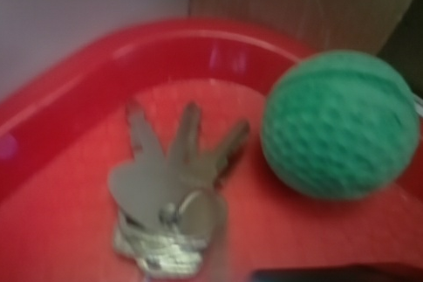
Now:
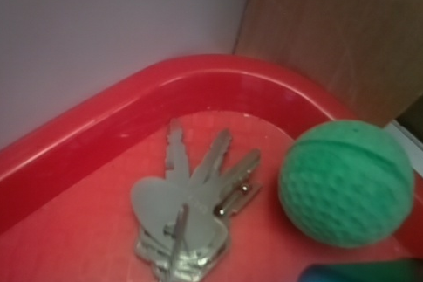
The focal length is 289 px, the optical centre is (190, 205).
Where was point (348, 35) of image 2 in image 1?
out of view
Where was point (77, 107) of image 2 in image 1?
[16, 93]
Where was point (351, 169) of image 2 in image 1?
[346, 97]
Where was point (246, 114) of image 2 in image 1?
[213, 80]
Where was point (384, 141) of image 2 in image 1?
[374, 62]
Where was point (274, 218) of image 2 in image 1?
[264, 186]
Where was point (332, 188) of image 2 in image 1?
[327, 124]
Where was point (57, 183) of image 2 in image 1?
[4, 184]
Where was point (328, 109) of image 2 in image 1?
[301, 57]
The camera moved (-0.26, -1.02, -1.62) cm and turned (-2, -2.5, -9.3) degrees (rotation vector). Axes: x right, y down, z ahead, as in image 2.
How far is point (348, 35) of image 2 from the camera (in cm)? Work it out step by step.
Match in image 1: out of view, so can't triangulate
Estimated depth: about 9.5 cm
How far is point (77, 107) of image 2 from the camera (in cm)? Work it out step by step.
Match in image 1: (16, 93)
Lens distortion: too large to triangulate
Estimated depth: about 10.3 cm
